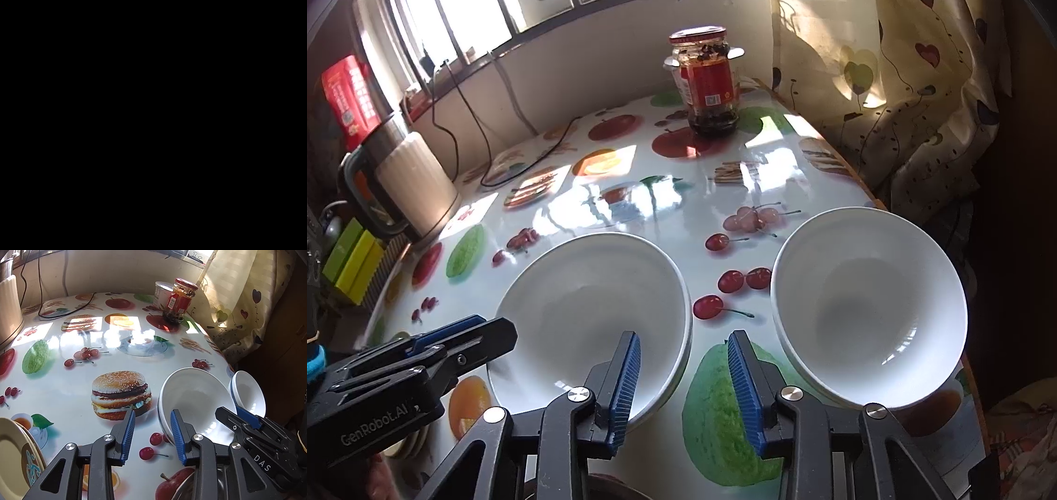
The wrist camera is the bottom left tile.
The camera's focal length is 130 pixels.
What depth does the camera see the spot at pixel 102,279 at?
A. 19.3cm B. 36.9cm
B.
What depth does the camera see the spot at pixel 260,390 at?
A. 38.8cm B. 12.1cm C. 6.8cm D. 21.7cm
D.
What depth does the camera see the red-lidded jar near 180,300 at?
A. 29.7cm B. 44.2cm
A.
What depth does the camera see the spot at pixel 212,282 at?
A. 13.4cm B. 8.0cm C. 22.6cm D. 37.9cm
D.
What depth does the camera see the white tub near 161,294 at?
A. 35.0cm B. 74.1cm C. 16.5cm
A.
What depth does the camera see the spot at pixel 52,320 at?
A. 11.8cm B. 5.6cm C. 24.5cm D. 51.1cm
C.
